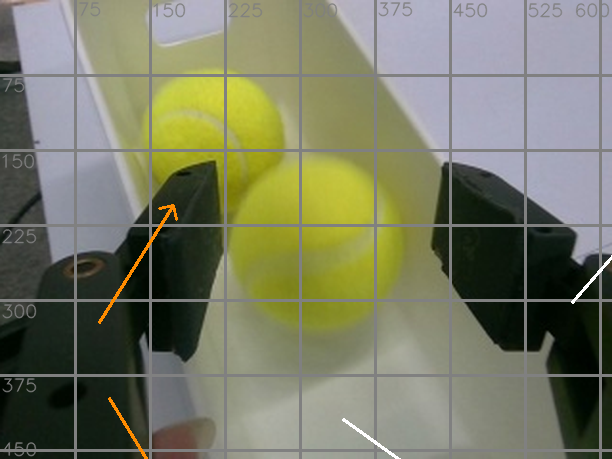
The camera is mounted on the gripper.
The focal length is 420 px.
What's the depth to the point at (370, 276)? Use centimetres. 15.3 cm
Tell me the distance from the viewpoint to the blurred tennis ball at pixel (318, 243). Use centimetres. 14.7 cm
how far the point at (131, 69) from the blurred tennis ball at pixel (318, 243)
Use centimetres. 13.6 cm
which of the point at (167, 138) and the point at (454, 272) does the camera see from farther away the point at (167, 138)
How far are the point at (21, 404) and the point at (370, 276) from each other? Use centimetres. 11.9 cm
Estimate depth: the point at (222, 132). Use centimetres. 17.1 cm
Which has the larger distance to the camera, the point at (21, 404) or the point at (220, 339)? the point at (220, 339)
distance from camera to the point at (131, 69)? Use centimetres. 20.3 cm
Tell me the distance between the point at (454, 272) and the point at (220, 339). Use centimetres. 12.5 cm
